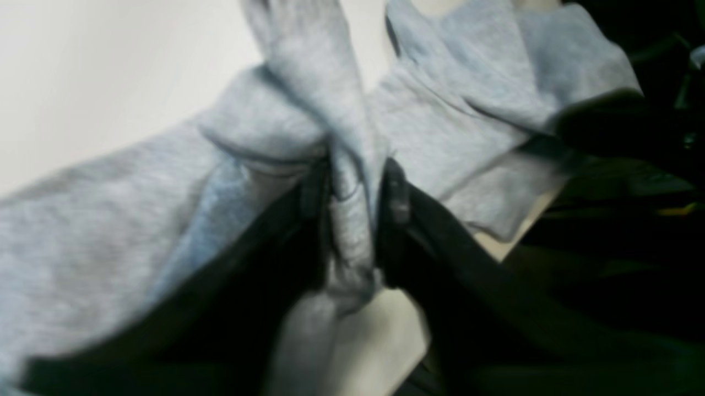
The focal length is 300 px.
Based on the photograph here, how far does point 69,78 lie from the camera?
120mm

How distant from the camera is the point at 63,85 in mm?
119

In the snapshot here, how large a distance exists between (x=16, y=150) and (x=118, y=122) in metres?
0.04

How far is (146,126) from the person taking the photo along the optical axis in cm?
12.8

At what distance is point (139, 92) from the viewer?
0.425ft

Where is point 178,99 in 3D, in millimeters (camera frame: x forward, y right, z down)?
(135, -81, -46)

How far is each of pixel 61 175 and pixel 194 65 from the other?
7.0cm

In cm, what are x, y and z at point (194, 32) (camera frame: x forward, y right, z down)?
(14.1, -7.8, -8.0)

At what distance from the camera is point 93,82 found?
0.12 m

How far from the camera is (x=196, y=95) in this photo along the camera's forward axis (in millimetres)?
137

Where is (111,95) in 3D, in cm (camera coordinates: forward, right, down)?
(12.5, -10.4, -4.5)

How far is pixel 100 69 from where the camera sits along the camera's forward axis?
0.12m

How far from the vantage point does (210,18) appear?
0.14 m

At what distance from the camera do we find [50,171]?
0.11m
